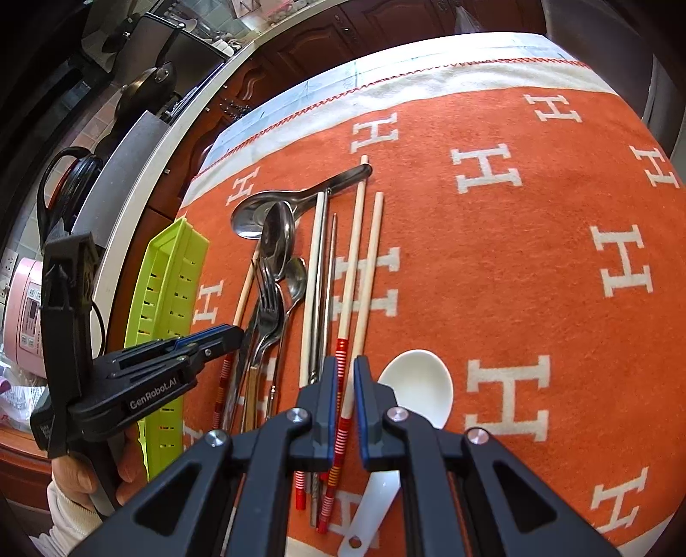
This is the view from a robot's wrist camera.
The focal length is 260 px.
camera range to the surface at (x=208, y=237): 28.8 cm
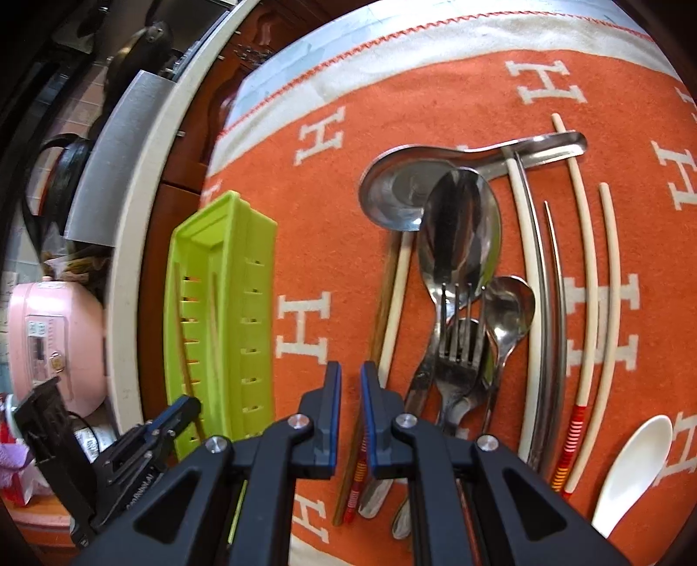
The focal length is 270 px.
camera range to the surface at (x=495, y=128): 10.9 cm
